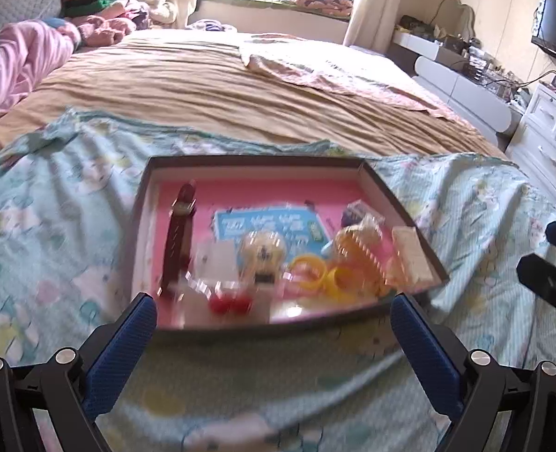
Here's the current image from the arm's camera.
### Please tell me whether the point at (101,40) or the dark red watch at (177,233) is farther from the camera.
point at (101,40)

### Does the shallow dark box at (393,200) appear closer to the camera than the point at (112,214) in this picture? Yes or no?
No

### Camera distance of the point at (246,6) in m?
2.128

